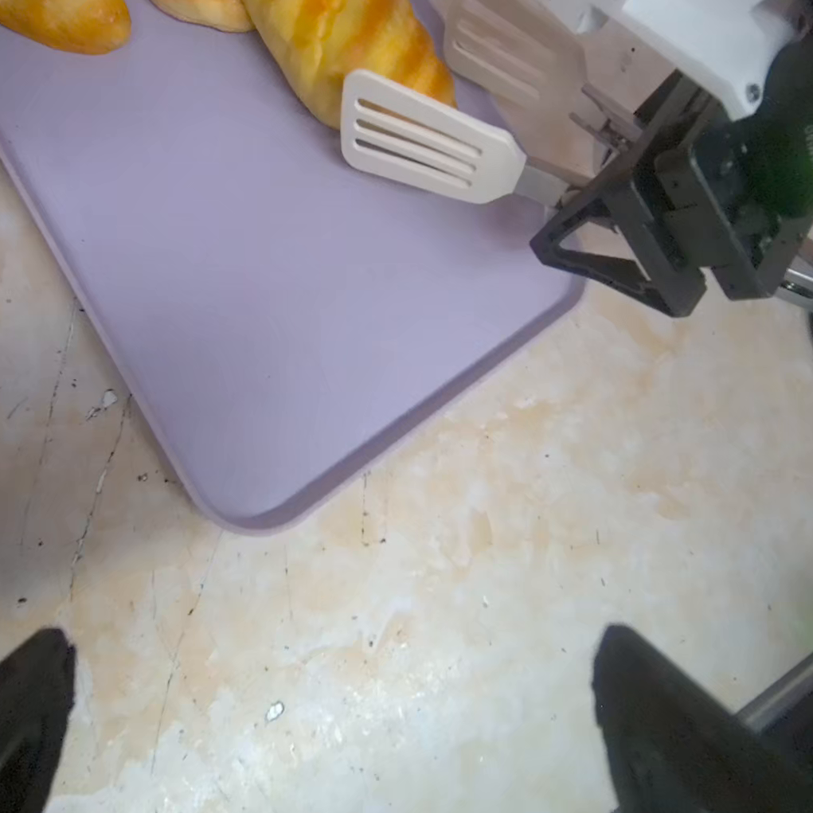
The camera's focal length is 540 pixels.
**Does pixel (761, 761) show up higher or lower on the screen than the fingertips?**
Lower

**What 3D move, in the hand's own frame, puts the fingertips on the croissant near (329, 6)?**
2 mm to the right / 112 mm up / 243 mm forward

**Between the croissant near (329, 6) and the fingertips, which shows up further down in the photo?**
The fingertips

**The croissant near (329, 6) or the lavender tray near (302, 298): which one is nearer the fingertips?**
The lavender tray

